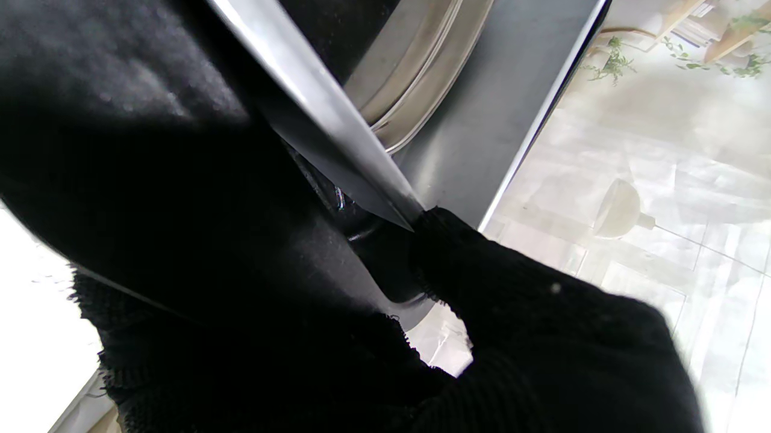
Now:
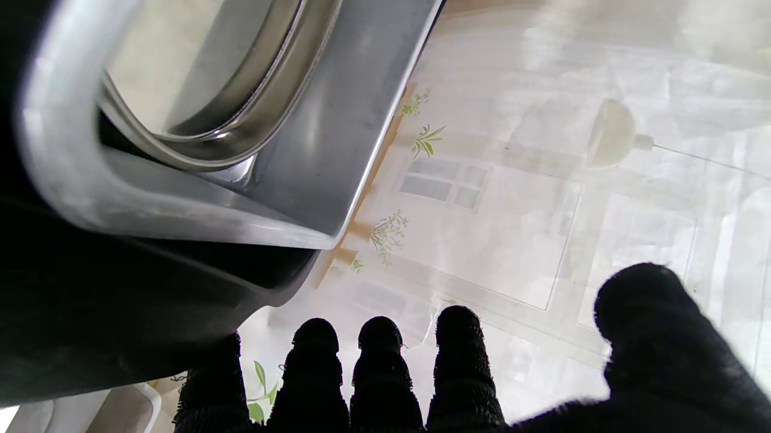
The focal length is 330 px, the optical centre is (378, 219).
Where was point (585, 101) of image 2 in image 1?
[598, 178]
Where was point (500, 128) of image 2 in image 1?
[521, 190]
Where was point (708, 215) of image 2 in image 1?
[696, 294]
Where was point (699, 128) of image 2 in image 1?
[697, 216]
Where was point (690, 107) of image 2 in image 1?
[692, 197]
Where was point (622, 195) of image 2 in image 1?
[621, 264]
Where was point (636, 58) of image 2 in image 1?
[648, 148]
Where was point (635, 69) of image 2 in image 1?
[646, 157]
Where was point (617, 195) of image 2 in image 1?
[617, 263]
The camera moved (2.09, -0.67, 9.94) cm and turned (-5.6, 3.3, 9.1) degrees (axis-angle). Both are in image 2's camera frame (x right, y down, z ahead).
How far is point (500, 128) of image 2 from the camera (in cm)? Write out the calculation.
Same point in image 1: (521, 190)
Lens distortion: small
Corrected for the turn = (521, 190) rotated by (5.6, -3.3, -9.1) degrees = (492, 137)
Parallax in y = 137 - 128 = 9 px, too small to triangulate
Depth ~ 61.1 cm
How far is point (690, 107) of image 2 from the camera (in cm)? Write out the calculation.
Same point in image 1: (692, 197)
Lens distortion: small
Corrected for the turn = (692, 197) rotated by (5.6, -3.3, -9.1) degrees = (653, 120)
Parallax in x = 653 - 690 = -37 px
Pixels from centre = 653 - 378 = 275 px
Depth = (focal length * move right - pixels from centre * move ahead) / parallax = (330 * 2.09 - 275 * 9.94) / (-37) = (689.7 - 2733.5) / (-37) = -2043.8 / (-37) = 55.2 cm
